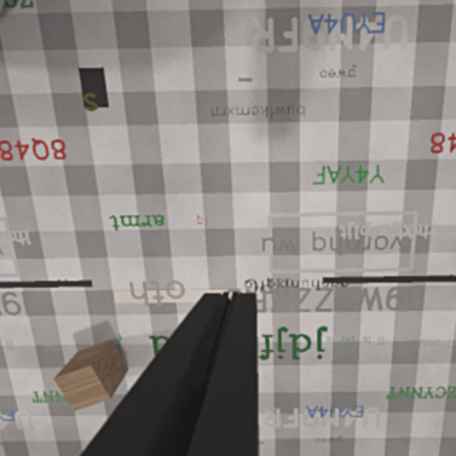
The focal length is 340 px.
Operator: how far till the fingertips are even with point x=369, y=364
(a) 8cm
(b) 4cm
Robot: (a) 8cm
Operator: What depth does the camera see the block at?
(a) 17cm
(b) 56cm
(c) 31cm
Robot: (a) 17cm
Operator: In which lateral direction, left or right, does the block sit relative to the gripper?
(a) left
(b) right
Robot: (a) left
Operator: Point x=284, y=365 is the target. How far do I shift sideways and vertically to align?
(a) right by 2cm, up by 8cm
(b) right by 2cm, down by 8cm
Robot: (b) right by 2cm, down by 8cm
Operator: how far is the hand from point x=114, y=201 at the finger tips
(a) 19cm
(b) 10cm
Robot: (b) 10cm
Operator: Project the fingertip-to-point x=284, y=365 vector onto the approach axis: how long is it?
(a) 4cm
(b) 8cm
Robot: (b) 8cm
Operator: To aim straight at the block, how far up or down in the tool frame should the gripper travel?
(a) down by 6cm
(b) up by 6cm
Robot: (a) down by 6cm
Operator: hmm, point x=369, y=364... left of my hand or right?
(a) right
(b) left
Robot: (a) right
